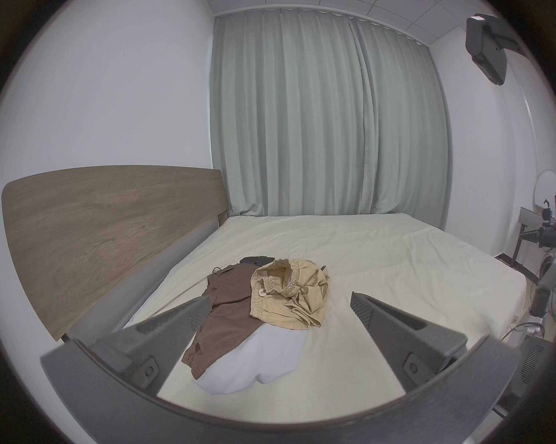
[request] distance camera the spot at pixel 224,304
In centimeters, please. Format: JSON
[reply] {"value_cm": 38.1}
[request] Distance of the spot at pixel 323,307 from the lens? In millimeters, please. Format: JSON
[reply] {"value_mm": 414}
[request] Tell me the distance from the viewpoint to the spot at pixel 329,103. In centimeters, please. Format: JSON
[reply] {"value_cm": 113.8}
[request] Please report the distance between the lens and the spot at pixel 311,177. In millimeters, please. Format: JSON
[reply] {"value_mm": 1385}
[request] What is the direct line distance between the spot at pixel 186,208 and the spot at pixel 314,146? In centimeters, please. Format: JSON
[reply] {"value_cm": 117.6}
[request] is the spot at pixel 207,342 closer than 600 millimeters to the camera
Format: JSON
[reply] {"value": true}
